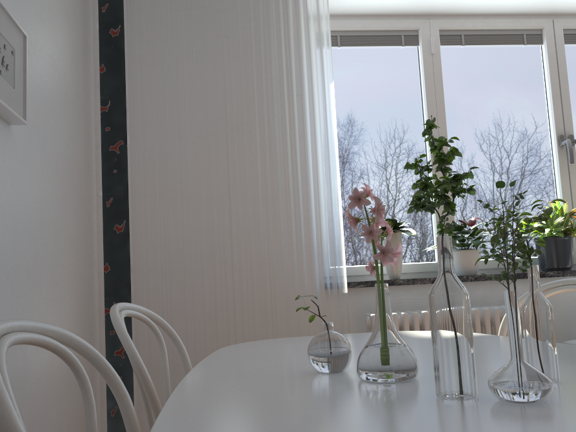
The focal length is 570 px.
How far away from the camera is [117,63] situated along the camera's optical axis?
2.89m

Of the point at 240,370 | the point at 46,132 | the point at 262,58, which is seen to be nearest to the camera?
the point at 240,370

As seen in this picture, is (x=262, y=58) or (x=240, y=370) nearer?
(x=240, y=370)

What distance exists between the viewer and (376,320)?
3.31 ft

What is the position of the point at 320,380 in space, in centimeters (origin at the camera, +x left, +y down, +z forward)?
(-6, 29, 102)

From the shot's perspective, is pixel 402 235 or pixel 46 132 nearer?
pixel 46 132

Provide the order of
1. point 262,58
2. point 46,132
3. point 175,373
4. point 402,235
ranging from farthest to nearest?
point 402,235
point 262,58
point 175,373
point 46,132

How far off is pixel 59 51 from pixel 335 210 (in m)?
1.43

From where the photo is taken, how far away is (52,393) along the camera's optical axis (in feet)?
6.29

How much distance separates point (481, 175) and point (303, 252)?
4.01ft

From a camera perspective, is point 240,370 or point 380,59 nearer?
point 240,370

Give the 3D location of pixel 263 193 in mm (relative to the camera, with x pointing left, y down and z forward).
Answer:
(120, -112, 2798)

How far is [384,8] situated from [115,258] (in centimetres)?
200

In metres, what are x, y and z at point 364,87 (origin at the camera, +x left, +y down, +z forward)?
(-0.44, -0.73, 3.29)

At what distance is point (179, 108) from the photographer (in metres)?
2.80

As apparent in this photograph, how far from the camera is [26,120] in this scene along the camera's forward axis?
5.37ft

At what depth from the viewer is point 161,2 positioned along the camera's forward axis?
2.86 metres

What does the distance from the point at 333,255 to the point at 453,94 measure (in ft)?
4.19

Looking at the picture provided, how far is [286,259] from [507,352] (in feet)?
5.23

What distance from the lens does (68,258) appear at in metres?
2.20

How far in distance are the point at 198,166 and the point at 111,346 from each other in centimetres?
97

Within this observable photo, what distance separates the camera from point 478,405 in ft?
2.53

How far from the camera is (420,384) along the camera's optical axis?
3.08 feet
